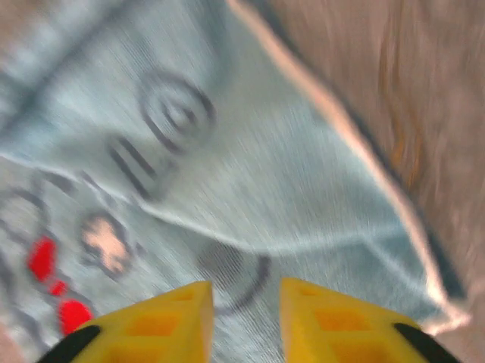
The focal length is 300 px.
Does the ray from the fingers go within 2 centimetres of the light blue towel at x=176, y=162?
no
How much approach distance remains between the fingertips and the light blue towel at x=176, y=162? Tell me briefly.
9.0 centimetres more.
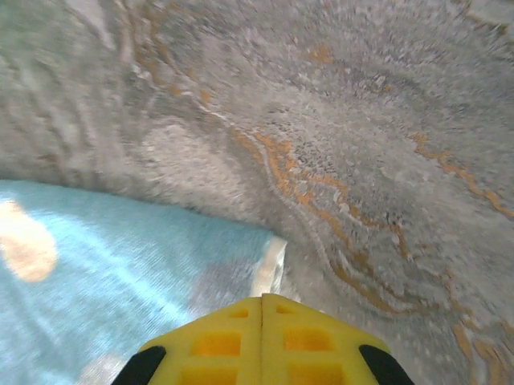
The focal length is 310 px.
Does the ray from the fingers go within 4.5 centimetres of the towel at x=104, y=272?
no
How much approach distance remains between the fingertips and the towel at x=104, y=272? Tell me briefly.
4.5 centimetres more.
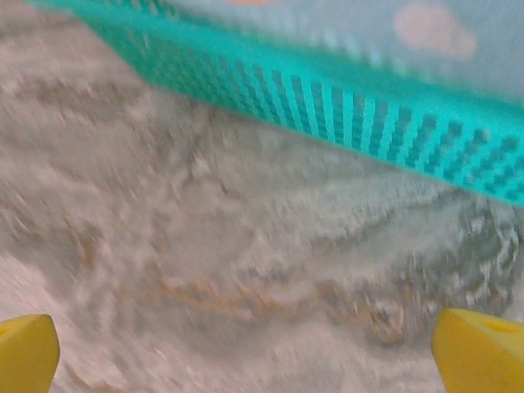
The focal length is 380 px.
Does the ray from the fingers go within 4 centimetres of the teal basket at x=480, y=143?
no
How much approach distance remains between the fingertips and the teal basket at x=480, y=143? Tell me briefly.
8.4 centimetres more.
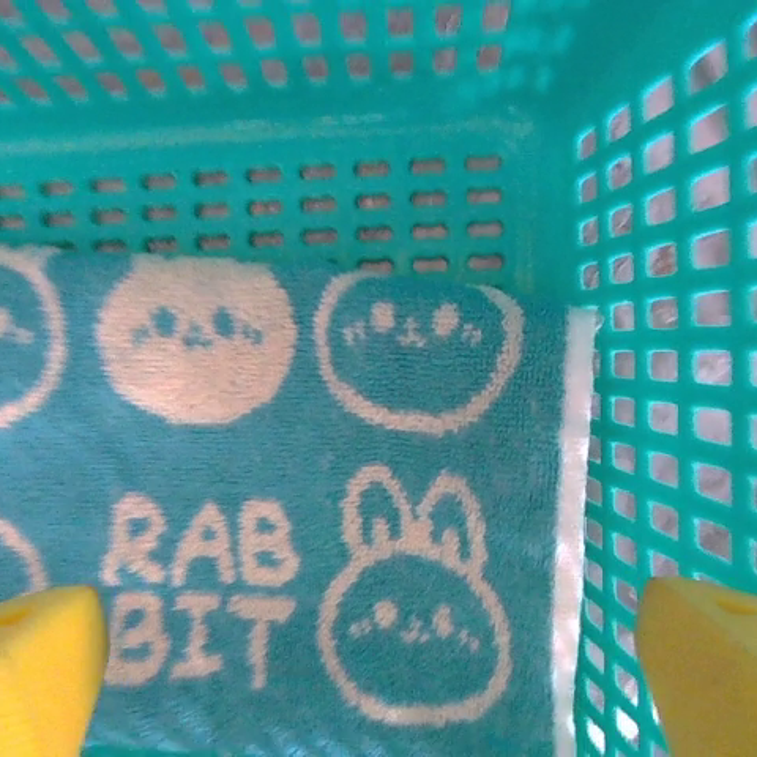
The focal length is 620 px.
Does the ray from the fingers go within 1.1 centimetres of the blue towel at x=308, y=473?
no
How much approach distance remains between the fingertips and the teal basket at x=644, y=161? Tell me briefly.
6.4 centimetres more.
